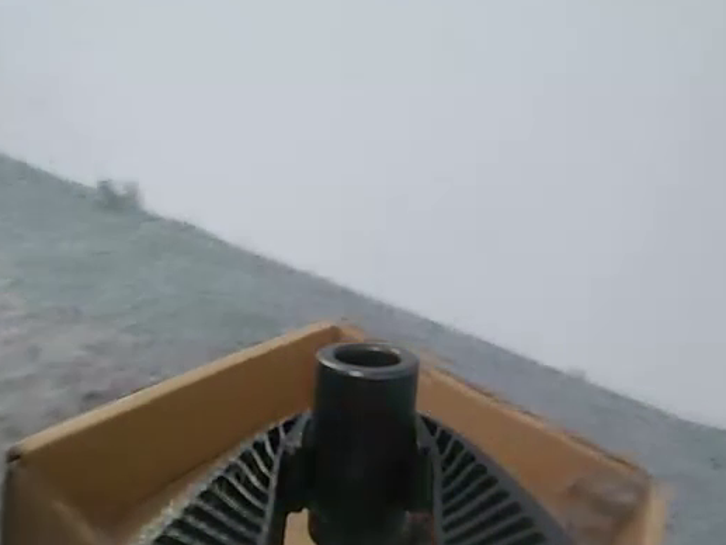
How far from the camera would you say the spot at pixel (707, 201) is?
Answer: Roughly 37.2 cm
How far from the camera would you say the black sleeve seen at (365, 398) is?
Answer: Roughly 10.8 cm
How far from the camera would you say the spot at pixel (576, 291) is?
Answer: Roughly 41.2 cm
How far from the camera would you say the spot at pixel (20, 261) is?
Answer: Roughly 36.5 cm
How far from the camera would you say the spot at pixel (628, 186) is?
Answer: Roughly 38.6 cm
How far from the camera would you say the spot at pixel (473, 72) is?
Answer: Roughly 40.1 cm
